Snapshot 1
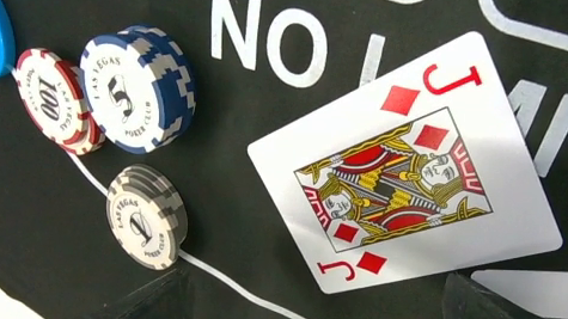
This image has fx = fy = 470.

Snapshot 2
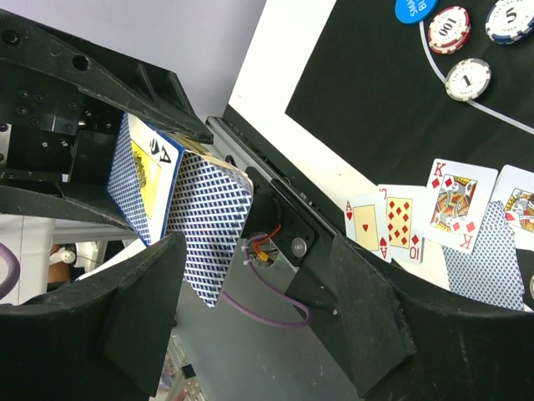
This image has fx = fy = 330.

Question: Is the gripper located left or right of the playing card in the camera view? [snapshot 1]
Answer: left

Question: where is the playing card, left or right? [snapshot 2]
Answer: right

